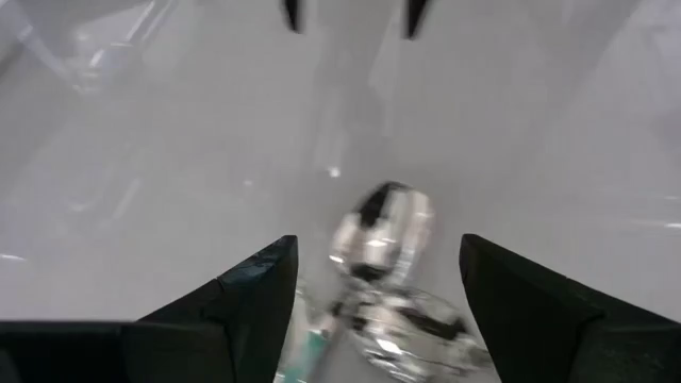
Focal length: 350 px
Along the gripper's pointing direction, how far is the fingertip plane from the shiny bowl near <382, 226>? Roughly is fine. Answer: Still 6 cm.
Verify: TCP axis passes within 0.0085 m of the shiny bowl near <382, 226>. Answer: No.
